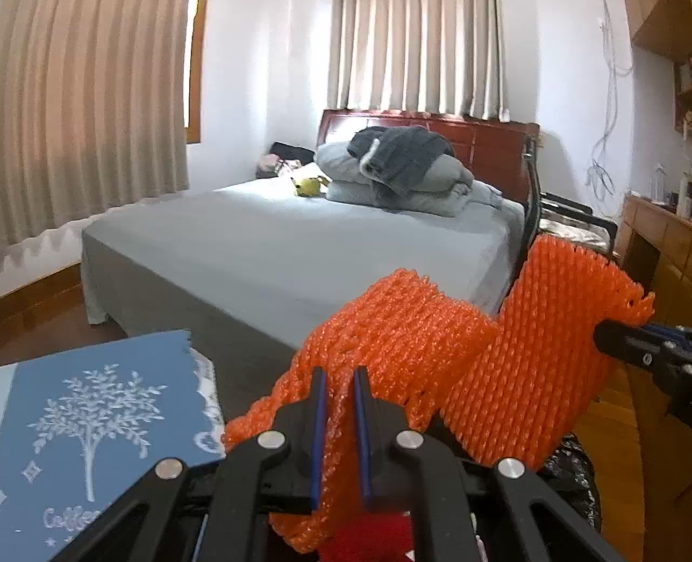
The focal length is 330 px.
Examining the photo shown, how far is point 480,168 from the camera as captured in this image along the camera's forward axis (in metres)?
2.07

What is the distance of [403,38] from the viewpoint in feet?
6.68

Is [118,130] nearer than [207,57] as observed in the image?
Yes

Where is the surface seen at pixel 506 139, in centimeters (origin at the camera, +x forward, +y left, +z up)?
(192.2, -109.7, 98.0)

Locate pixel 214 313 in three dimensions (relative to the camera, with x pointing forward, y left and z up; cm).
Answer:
(68.5, 29.0, -6.9)

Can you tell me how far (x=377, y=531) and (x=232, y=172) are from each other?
2.85m

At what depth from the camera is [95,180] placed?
5.086 feet

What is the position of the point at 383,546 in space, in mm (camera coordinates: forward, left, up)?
(246, -38, -260)

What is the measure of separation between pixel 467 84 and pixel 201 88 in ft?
6.56

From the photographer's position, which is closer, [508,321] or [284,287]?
[508,321]

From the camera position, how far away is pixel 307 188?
1.79 metres

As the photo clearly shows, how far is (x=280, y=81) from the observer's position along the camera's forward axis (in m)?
2.76

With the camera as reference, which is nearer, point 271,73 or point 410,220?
point 410,220

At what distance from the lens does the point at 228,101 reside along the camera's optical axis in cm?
237.6

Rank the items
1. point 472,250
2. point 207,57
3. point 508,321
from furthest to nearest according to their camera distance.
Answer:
point 207,57 → point 472,250 → point 508,321

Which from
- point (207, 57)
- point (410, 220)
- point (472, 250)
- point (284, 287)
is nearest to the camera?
point (284, 287)

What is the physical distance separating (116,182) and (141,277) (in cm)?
130.7

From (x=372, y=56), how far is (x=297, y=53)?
910 mm

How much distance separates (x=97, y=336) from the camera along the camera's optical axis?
1245mm

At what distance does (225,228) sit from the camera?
1121mm

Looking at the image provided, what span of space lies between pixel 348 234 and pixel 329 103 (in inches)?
79.90

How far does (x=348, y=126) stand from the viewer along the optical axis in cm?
257.7

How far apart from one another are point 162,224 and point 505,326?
131.4 centimetres
